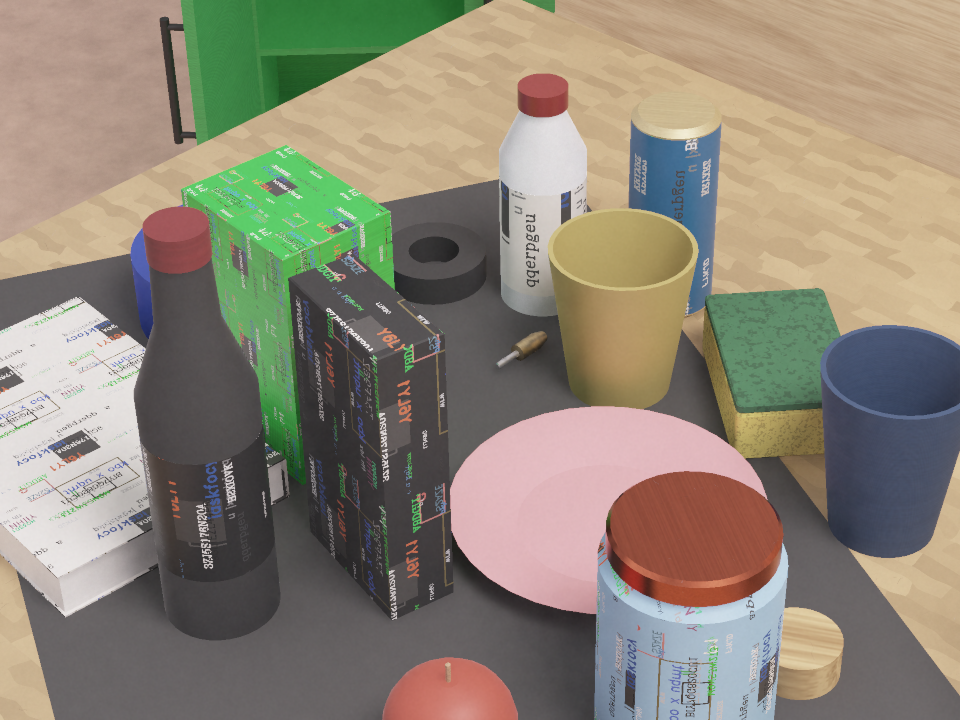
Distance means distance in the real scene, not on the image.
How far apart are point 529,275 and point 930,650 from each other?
0.356m

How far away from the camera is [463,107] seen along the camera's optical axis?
1.480 meters

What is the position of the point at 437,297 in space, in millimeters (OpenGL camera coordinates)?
(-26, 39, -1276)

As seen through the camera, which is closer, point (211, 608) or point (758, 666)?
point (758, 666)

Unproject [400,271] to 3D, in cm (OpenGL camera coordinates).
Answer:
(-4.9, 5.5, -127.6)

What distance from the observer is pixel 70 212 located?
1375mm

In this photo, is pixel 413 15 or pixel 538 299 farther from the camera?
pixel 413 15

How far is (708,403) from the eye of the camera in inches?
46.96

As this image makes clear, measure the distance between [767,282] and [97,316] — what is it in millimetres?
416

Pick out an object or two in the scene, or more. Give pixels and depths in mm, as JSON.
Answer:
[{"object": "box", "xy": [374, 433], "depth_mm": 984}]

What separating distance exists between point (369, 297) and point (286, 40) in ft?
5.523

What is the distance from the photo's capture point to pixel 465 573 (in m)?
1.079

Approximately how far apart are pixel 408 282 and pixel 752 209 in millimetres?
247

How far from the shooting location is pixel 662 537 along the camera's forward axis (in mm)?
905

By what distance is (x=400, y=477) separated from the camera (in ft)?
3.282

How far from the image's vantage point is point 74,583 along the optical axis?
105.4 centimetres

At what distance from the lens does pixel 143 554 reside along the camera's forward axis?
107.8 centimetres
